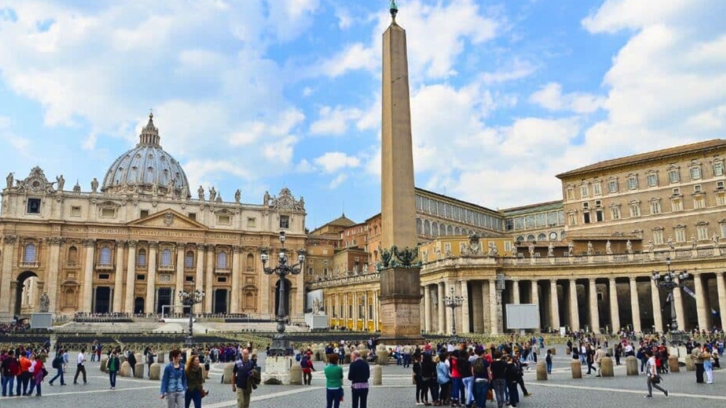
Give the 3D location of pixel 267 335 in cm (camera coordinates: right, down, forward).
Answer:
(-727, 1005, 4826)

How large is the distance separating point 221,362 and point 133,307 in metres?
53.2

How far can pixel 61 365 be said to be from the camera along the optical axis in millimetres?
18073

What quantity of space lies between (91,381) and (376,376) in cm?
929

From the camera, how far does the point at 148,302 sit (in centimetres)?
7804

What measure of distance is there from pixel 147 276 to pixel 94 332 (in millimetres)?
27096

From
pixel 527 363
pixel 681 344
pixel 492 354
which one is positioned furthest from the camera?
pixel 681 344

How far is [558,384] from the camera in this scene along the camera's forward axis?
16.9m

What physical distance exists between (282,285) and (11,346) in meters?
22.1

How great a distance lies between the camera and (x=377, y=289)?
2380 inches

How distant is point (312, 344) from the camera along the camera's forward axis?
33.0 metres

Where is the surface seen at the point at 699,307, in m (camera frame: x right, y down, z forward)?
(23.50, 7.22, 43.39)

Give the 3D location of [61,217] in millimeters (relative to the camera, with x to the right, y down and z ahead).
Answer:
(-36308, 1672, 76465)

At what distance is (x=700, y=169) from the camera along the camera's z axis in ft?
189

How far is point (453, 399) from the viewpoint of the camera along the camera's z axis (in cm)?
1260

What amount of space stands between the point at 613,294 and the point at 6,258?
6467 centimetres

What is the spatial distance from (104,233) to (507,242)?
4970 cm

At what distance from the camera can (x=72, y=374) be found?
74.9 ft

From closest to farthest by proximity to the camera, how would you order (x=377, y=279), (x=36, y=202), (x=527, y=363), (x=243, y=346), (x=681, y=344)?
(x=527, y=363) < (x=681, y=344) < (x=243, y=346) < (x=377, y=279) < (x=36, y=202)

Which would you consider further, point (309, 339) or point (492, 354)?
point (309, 339)

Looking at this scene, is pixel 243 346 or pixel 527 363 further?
pixel 243 346

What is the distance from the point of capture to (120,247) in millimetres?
77949

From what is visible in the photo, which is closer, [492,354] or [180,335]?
[492,354]
